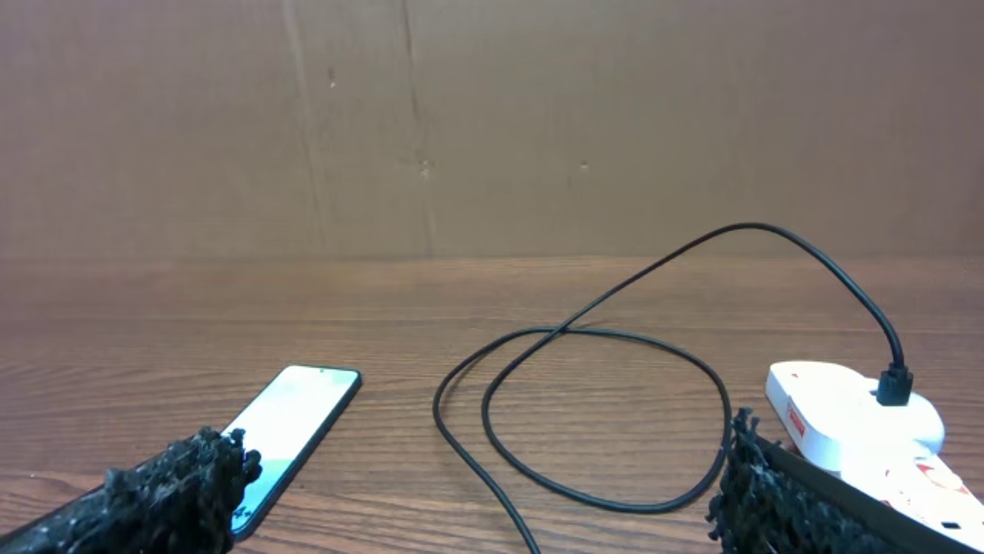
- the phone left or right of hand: left
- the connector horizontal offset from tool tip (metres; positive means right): +0.222
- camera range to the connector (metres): 0.269
